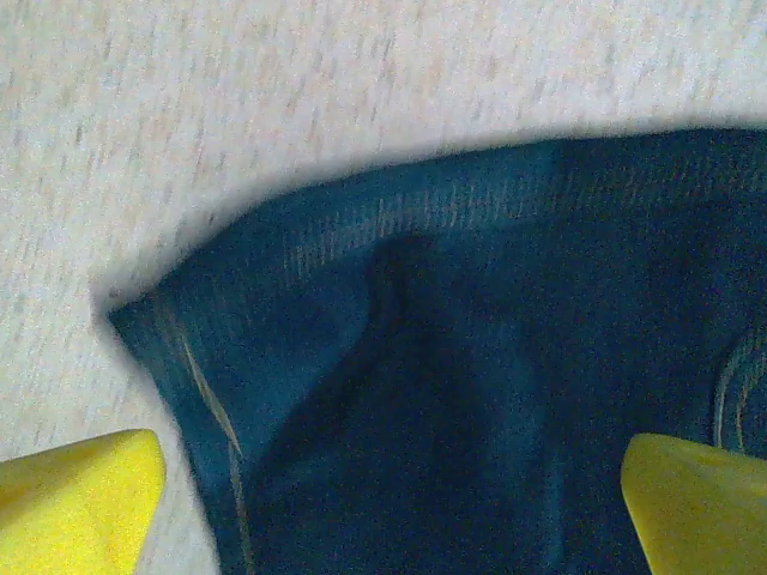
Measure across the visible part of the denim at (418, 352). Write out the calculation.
Actual span ≈ 22.6 cm
Endpoints: (131, 352), (731, 352)
Span in pixels = 731 - 131 = 600 px
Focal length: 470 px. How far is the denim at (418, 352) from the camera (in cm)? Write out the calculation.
Distance = focal length × actual span / span in pixels = 470 × 22.6 / 600 = 17.7 cm
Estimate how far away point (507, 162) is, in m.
0.173
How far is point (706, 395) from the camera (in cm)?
16.0
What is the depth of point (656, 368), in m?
0.162
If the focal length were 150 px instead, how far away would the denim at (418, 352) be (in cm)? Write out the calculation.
Distance = focal length × actual span / span in pixels = 150 × 22.6 / 600 = 5.7 cm
